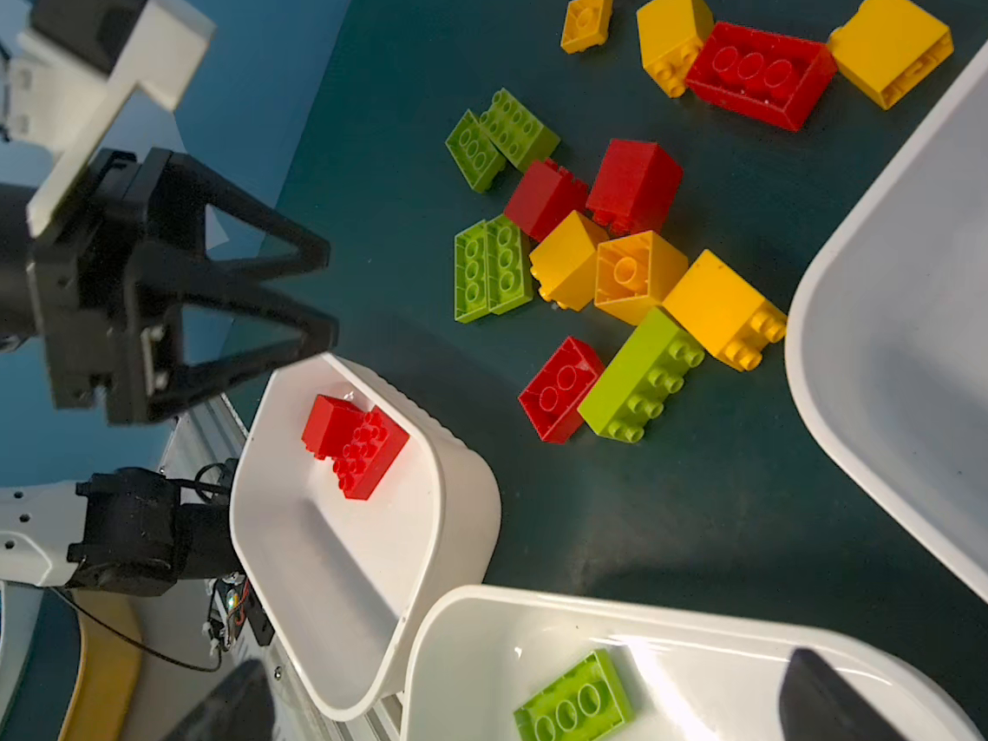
Question: Of the yellow brick at [674, 20] or the yellow lego at [893, 42], which would a right-moving sweep hit last?
Answer: the yellow lego

Question: To separate the yellow brick at [674, 20] from the gripper, is it good advice to move the yellow brick at [674, 20] toward the camera image's left?
Answer: no

Question: If the yellow lego at [893, 42] were nudged away from the picture's centre line, which way would it travel, left or right?
Answer: right

